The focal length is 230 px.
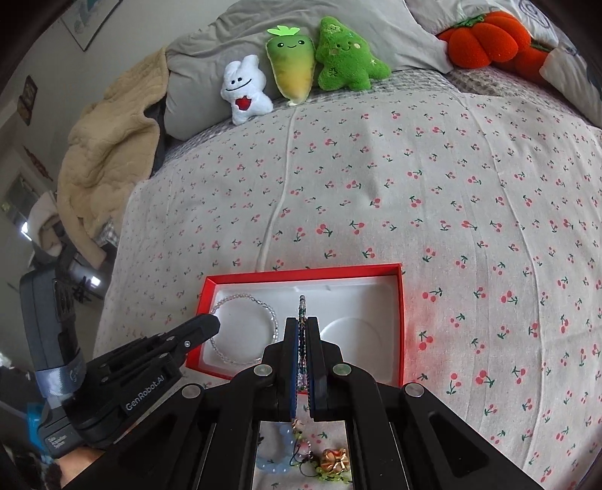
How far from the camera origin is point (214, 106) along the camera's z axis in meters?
0.564

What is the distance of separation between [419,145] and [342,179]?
11.7 cm

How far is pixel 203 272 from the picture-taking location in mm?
298

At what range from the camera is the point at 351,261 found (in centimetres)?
22.2

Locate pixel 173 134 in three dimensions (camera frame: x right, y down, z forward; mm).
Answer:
(-450, -403, 668)

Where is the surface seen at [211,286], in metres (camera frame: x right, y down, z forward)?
(-0.089, 0.040, 0.217)

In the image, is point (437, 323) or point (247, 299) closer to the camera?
point (437, 323)

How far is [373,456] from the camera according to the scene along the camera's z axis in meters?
0.036

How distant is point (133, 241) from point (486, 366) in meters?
0.740

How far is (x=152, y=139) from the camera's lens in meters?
0.635

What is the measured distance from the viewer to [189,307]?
0.272m

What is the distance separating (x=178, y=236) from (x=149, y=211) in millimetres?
222

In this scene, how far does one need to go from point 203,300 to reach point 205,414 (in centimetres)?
16.1

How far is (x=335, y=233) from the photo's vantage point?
0.242 meters

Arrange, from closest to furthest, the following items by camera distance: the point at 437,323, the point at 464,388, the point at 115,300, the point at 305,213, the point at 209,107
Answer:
the point at 464,388 → the point at 437,323 → the point at 305,213 → the point at 115,300 → the point at 209,107

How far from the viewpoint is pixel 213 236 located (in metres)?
0.323

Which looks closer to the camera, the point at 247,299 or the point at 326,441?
the point at 326,441

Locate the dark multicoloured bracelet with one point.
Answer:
[301, 307]
